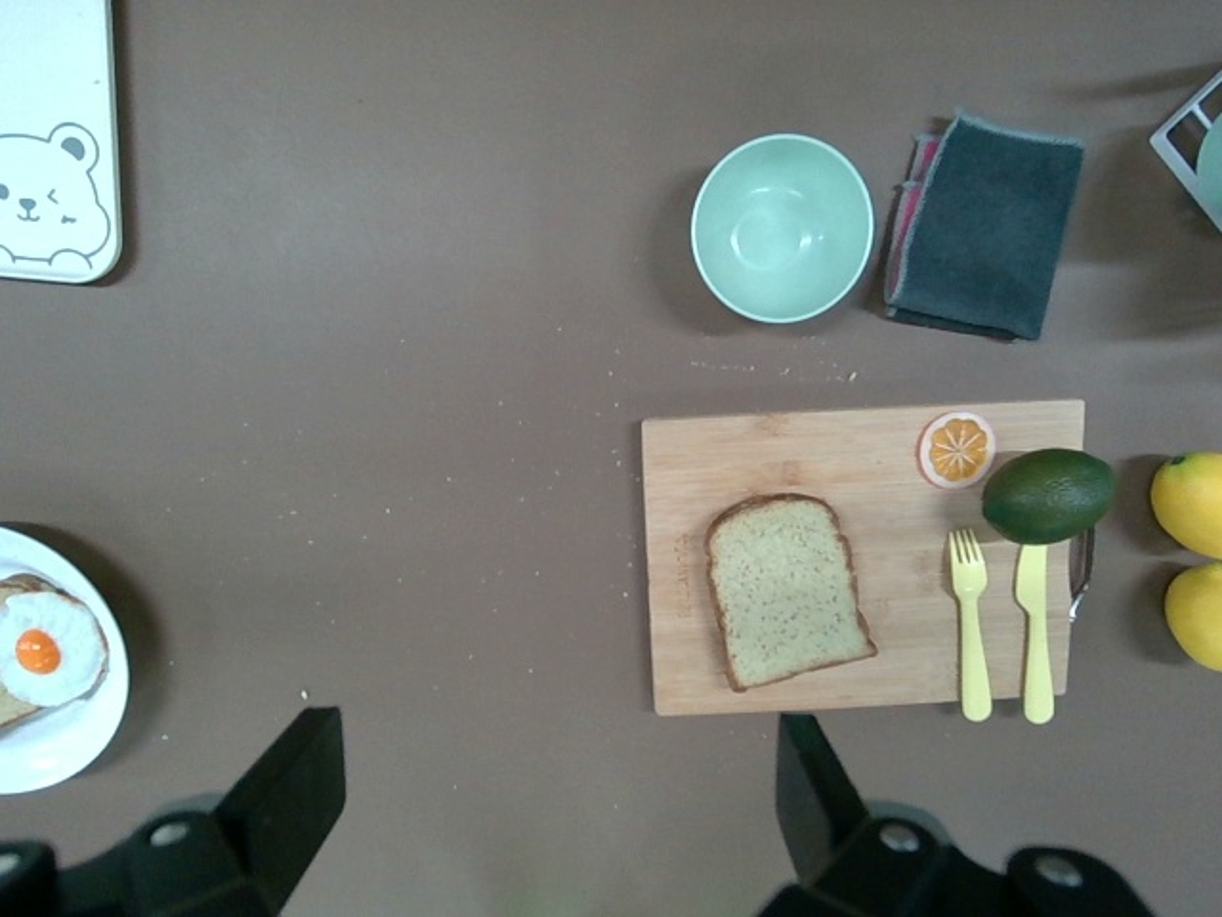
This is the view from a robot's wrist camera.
**Question:** need distance the plate at pixel (48, 746) to the slice at pixel (783, 581)
Roughly is fine. Tell me briefly.
**Answer:** Looks like 60 centimetres.

**Question:** Would you mind estimating how wide the slice at pixel (783, 581) is? Roughly is fine. Tell me briefly.
**Answer:** Around 11 centimetres across.

**Question:** i need the depth for the cutting board at pixel (850, 459)
Roughly is fine. Tell me briefly.
**Answer:** 55 centimetres.

**Question:** How much is the width of the blue bowl? Roughly is fine. Tell me briefly.
**Answer:** 12 centimetres, roughly.

